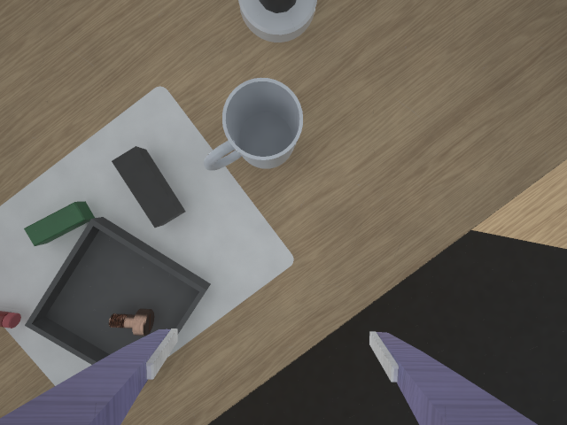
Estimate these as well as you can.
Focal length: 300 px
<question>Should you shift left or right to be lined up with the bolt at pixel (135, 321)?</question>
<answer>Relative to the gripper, the bolt at pixel (135, 321) is on the left.</answer>
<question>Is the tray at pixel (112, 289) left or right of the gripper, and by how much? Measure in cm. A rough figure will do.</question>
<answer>For the fingers to line up with the tray at pixel (112, 289), the hand should shift 20 cm left.</answer>
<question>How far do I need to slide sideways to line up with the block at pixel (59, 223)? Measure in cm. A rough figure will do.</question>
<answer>The off-center distance of the block at pixel (59, 223) from the gripper centerline is 25 cm left.</answer>
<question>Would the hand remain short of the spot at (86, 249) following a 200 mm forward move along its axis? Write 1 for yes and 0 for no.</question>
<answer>1</answer>
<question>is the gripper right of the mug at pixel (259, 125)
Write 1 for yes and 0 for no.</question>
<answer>1</answer>
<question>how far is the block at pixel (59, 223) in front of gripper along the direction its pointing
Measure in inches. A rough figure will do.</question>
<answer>Along where the gripper points, the separation between its tips and the block at pixel (59, 223) is 10 in.</answer>
